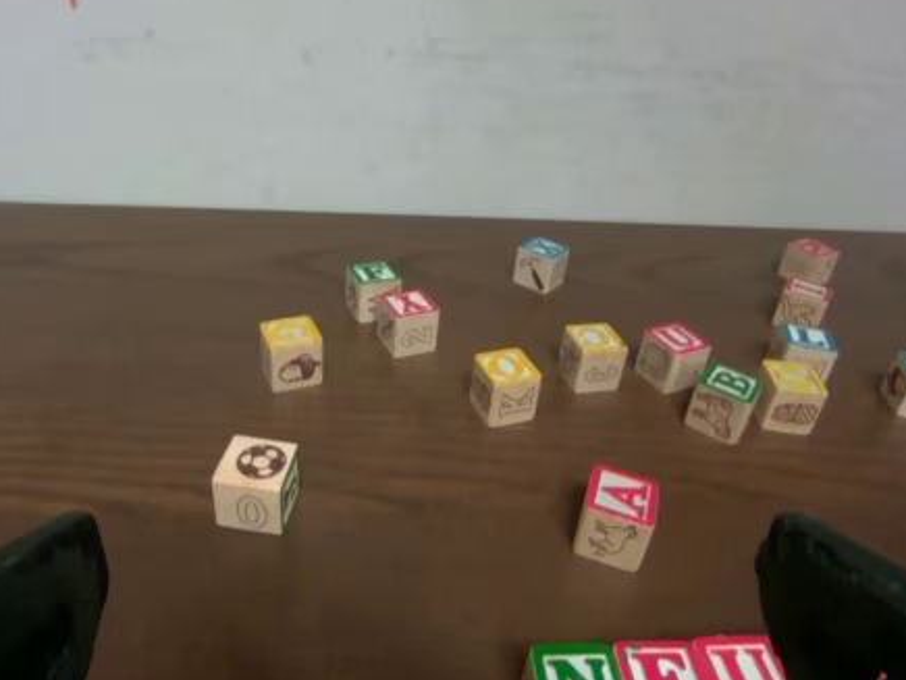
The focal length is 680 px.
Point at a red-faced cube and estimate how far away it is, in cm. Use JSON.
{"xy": [406, 308], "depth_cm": 42.0}
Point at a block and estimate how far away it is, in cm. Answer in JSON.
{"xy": [258, 475], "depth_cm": 28.9}
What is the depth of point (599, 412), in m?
0.395
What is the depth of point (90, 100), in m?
0.557
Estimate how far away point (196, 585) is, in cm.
27.7
